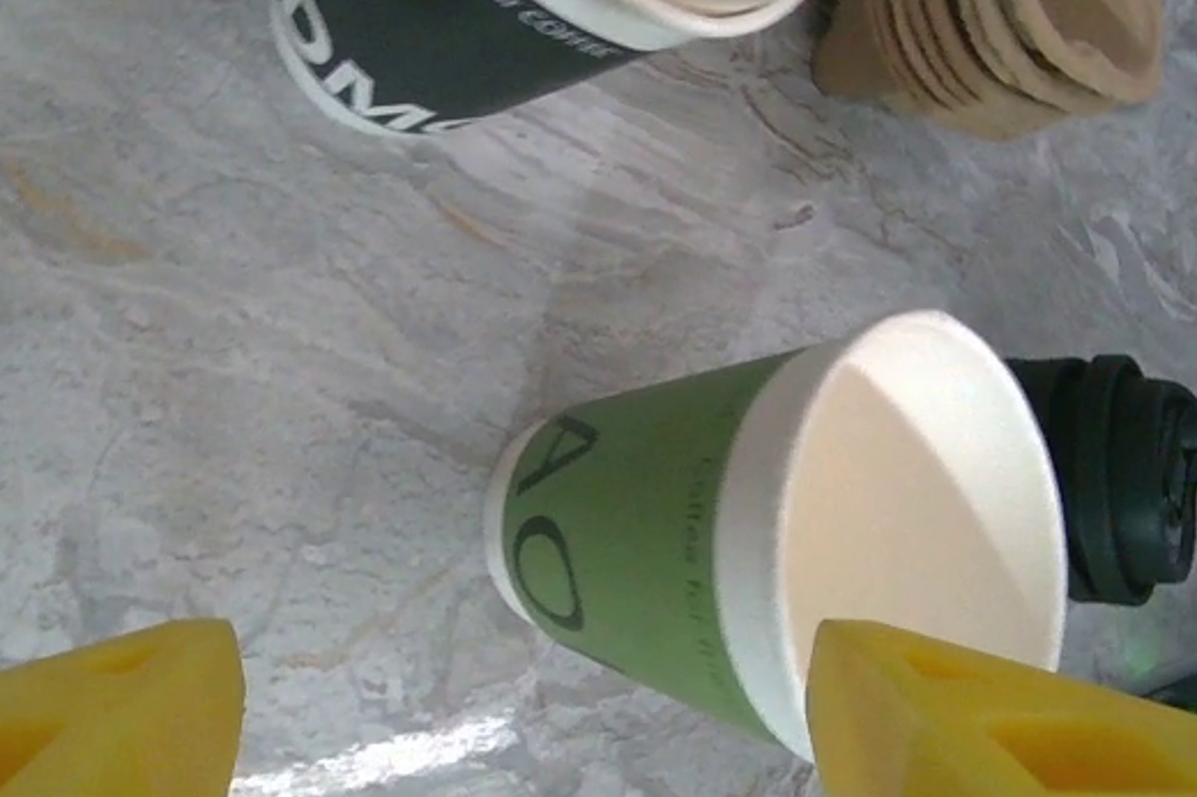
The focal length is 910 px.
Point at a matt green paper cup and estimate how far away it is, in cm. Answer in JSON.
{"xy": [680, 524], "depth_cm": 16.3}
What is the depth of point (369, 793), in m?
0.212
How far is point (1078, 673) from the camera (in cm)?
39.2
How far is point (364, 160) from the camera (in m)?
0.232
